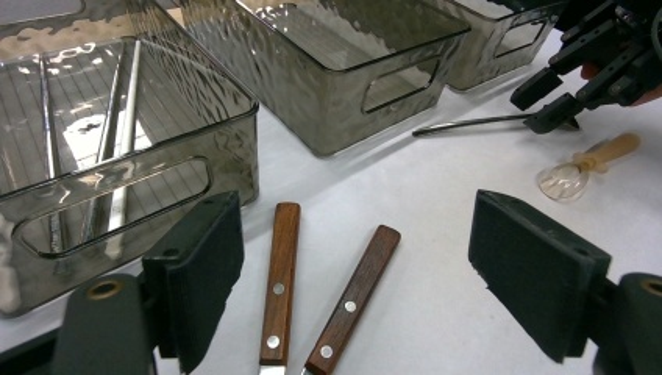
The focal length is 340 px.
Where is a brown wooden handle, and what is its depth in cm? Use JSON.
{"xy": [336, 333], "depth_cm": 17.3}
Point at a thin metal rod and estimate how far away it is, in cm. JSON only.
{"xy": [428, 130], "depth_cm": 29.8}
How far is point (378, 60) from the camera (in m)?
0.225
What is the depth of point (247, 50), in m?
0.282
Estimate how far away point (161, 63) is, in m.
0.303
